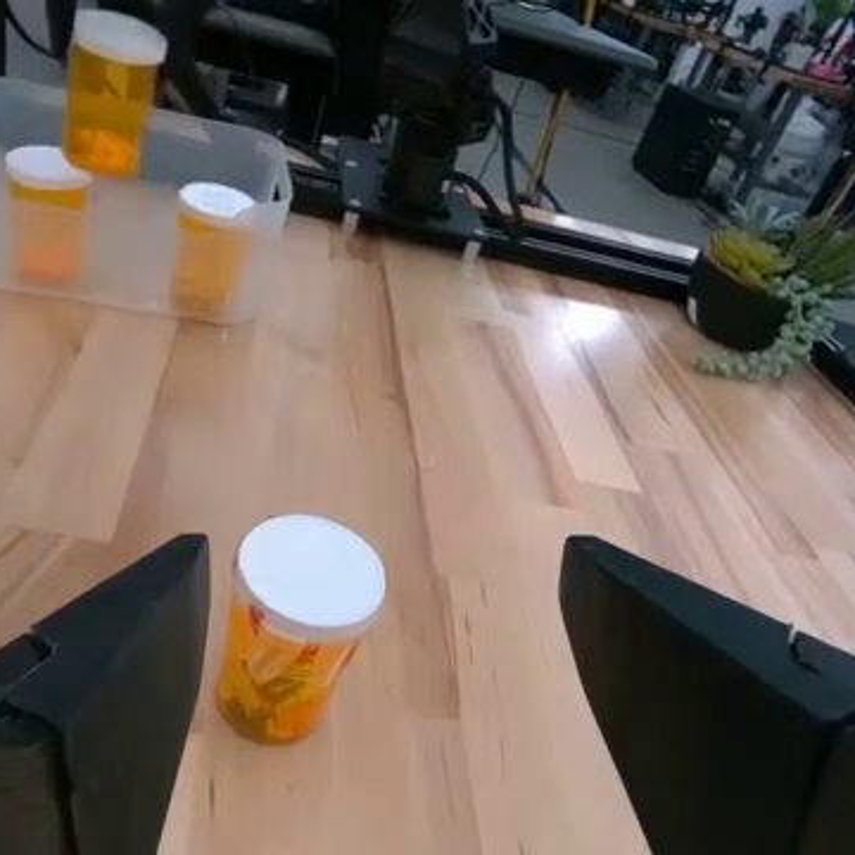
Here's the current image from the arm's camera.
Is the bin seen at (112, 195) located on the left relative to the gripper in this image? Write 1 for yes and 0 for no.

1

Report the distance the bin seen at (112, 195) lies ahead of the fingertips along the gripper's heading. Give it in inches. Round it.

14 in

